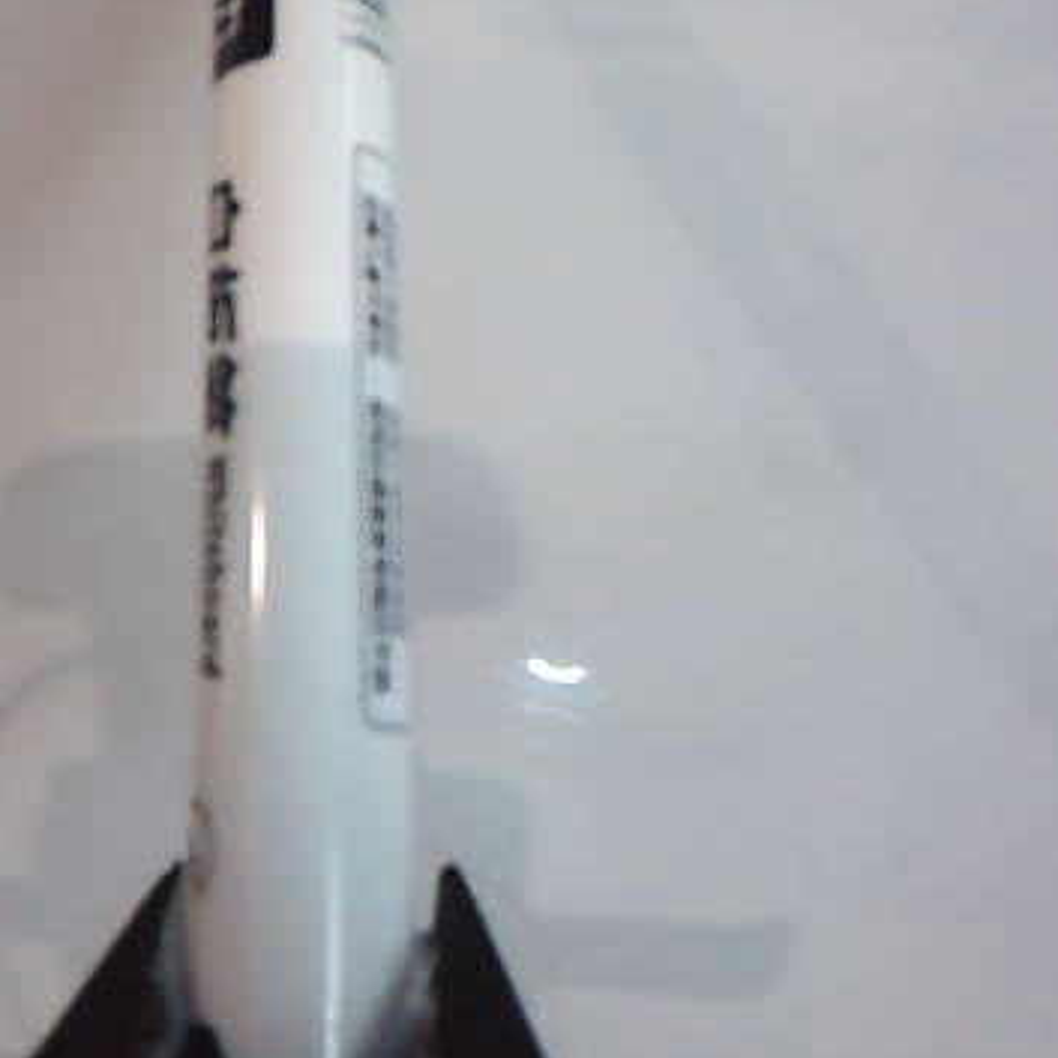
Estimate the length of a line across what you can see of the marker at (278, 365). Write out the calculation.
True span ≈ 1.5 cm
Edge pixels: (205, 367), (396, 364)
Span in the image = √((396 − 205)² + (367 − 364)²) = 191 px
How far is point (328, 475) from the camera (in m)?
0.098
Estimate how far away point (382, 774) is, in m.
0.092
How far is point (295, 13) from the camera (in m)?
0.111
